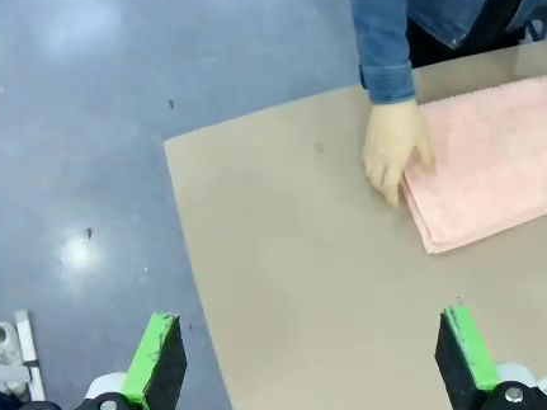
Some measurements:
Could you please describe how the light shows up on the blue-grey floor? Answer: As soft, bright reflections
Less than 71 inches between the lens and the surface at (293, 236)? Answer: yes
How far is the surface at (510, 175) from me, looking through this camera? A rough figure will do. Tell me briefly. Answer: About 28 inches.
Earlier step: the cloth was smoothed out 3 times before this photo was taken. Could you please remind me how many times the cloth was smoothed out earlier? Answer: The cloth was smoothed out 3 times.
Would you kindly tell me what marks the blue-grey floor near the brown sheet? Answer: A few small dark specks
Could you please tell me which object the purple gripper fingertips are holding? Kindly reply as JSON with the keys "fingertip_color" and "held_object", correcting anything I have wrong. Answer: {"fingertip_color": "green and black, not purple", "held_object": null}
